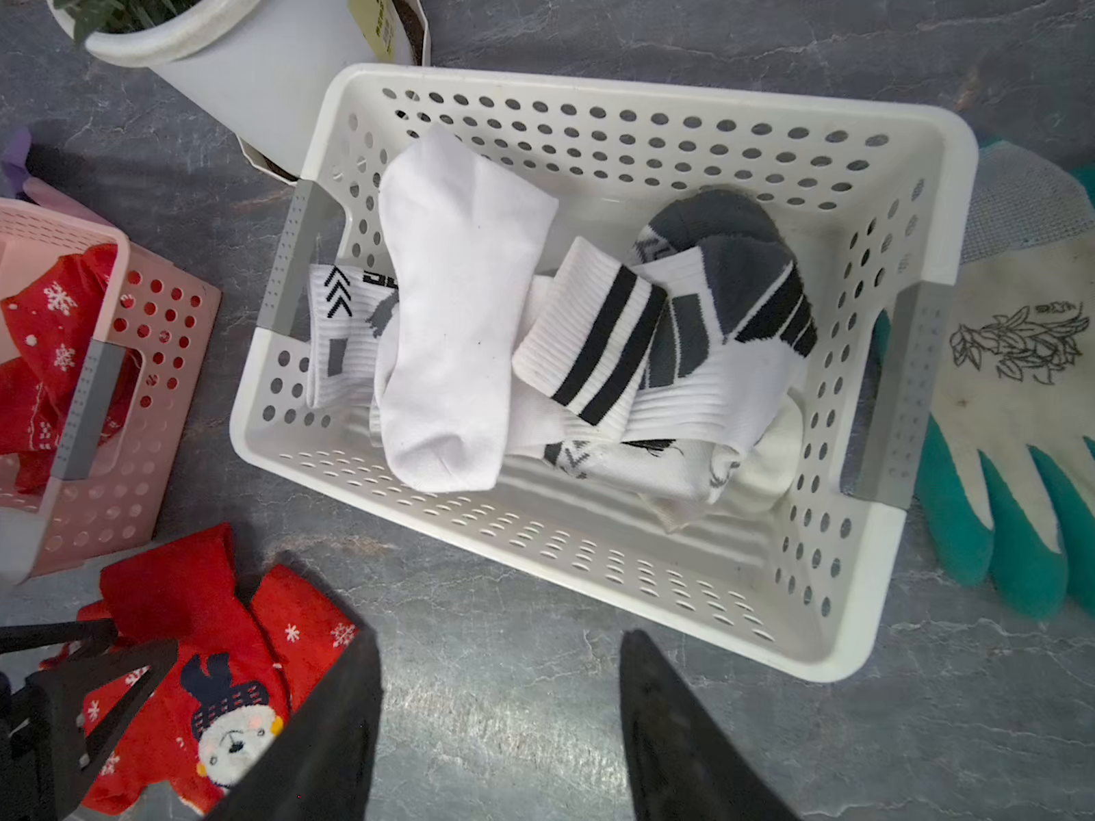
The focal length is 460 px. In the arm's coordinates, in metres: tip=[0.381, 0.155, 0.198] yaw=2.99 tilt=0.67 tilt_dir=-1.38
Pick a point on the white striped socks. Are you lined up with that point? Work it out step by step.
White striped socks: at (593, 336)
Spot straight below the gripper: (559, 570)
Error right in the picture ≈ 0.016 m
Error up in the picture ≈ 0.096 m
Picture right, in the arm's axes = (cos(yaw), sin(yaw)) = (cos(2.99), sin(2.99)) = (-0.989, 0.151)
Picture up, in the arm's axes = (-sin(yaw), cos(yaw)) = (-0.151, -0.989)
Move = error right × picture right + error up × picture up = 0.016 × (-0.989, 0.151) + 0.096 × (-0.151, -0.989) = (-0.030, -0.093) m
Goal = tip + move = (0.381, 0.155) + (-0.030, -0.093) = (0.351, 0.062) m
Length of the move = √((-0.030)² + (-0.093)²) = 0.098 m
Lined up (within 0.02 m)? 0.098 ≥ 0.02, so no
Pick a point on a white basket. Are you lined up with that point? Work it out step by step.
White basket: at (619, 568)
Spot straight below the gripper: (559, 570)
Error right in the picture ≈ 0.024 m
Error up in the picture ≈ -0.003 m
Picture right, in the arm's axes = (cos(yaw), sin(yaw)) = (cos(2.99), sin(2.99)) = (-0.989, 0.151)
Picture up, in the arm's axes = (-sin(yaw), cos(yaw)) = (-0.151, -0.989)
Move = error right × picture right + error up × picture up = 0.024 × (-0.989, 0.151) + (-0.003) × (-0.151, -0.989) = (-0.023, 0.007) m
Goal = tip + move = (0.381, 0.155) + (-0.023, 0.007) = (0.358, 0.162) m
Length of the move = √((-0.023)² + 0.007²) = 0.024 m
Lined up (within 0.02 m)? 0.024 ≥ 0.02, so no
